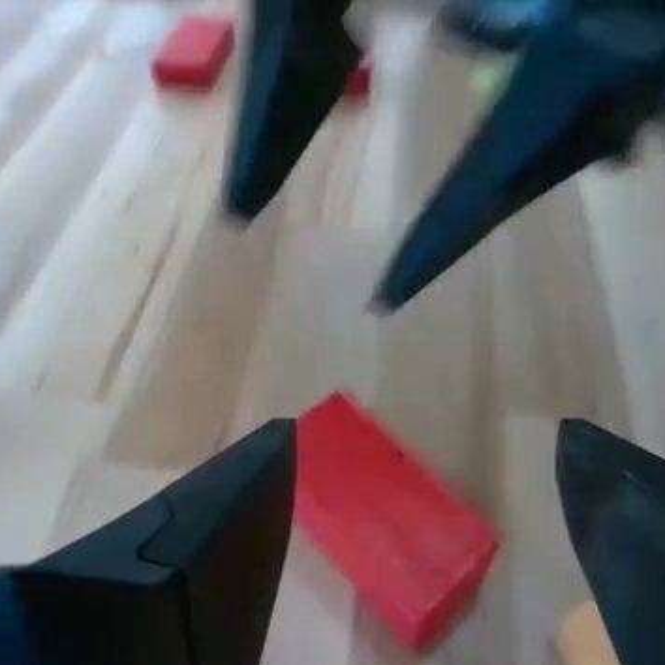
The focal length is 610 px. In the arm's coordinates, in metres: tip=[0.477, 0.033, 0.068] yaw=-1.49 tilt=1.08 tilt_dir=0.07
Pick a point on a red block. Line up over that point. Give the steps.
Red block: at (404, 541)
Where the gripper would land: (419, 547)
Gap right in the picture ≈ -0.003 m
Gap up in the picture ≈ 0.001 m
Picture right, in the arm's axes = (cos(yaw), sin(yaw)) = (cos(-1.49), sin(-1.49)) = (0.081, -0.997)
Picture up, in the arm's axes = (-sin(yaw), cos(yaw)) = (0.997, 0.081)
Move = gap right × picture right + gap up × picture up = -0.003 × (0.081, -0.997) + 0.001 × (0.997, 0.081) = (0.001, 0.003) m
New position = tip + move = (0.477, 0.033) + (0.001, 0.003) = (0.478, 0.036) m
Distance to move = √(0.001² + 0.003²) = 0.003 m
Lined up to begin with (within 0.02 m)? 0.003 < 0.02, so yes
